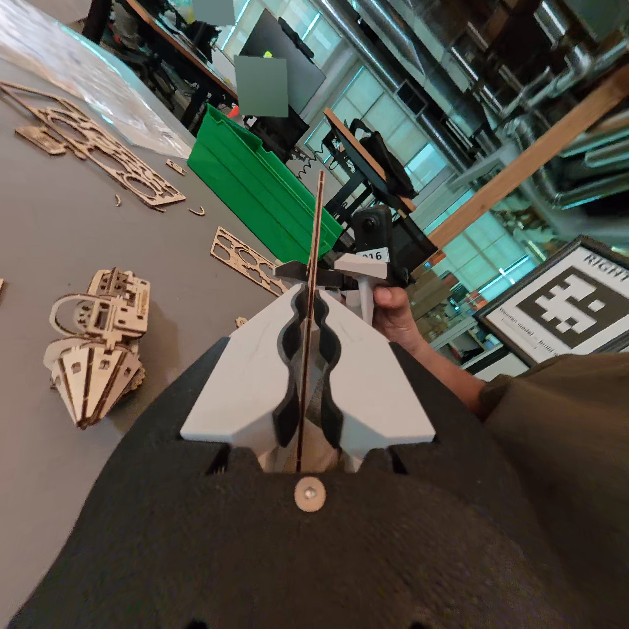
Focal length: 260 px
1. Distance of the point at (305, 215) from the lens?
It's 44 centimetres away.
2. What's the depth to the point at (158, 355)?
The point at (158, 355) sits about 20 centimetres away.
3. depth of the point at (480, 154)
Around 467 centimetres.
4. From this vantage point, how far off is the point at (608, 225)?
293 centimetres from the camera.
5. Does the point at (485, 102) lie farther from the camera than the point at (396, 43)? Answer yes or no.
no
